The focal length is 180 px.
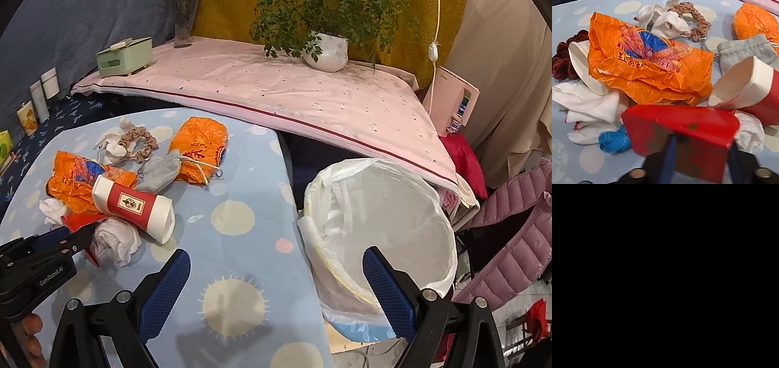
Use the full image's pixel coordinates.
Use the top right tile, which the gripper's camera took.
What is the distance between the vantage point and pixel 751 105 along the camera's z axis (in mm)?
132

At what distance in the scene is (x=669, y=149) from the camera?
101 mm

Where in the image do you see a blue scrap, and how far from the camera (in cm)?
(612, 140), 16.6 cm

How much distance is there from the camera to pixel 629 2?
13.28 inches

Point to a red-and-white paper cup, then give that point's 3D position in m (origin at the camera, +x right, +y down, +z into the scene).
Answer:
(770,94), at (0.077, 0.002, 0.119)

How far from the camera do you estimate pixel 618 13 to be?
31.4 centimetres

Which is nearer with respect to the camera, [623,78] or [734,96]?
[734,96]

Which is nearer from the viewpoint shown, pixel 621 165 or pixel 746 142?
pixel 746 142

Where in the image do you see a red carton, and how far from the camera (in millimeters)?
(681, 129), 119 millimeters

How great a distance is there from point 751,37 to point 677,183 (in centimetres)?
19.5

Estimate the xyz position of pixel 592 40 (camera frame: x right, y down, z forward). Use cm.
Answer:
(-6.7, -4.5, 15.1)

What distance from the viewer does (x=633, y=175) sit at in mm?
77

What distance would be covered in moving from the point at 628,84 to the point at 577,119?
68 mm

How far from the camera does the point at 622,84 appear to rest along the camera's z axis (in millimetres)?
157

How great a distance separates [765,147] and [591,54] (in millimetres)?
189

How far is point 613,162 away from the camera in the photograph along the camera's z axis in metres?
0.166

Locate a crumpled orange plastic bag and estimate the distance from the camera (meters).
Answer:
(645, 64), 0.167 meters

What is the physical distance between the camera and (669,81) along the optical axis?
17.5 centimetres

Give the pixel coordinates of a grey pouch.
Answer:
(747,52)

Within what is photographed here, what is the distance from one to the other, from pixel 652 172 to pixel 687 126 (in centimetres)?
4.7

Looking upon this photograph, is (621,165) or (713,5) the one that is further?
(713,5)

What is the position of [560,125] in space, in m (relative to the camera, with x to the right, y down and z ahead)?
(-0.127, 0.039, 0.190)
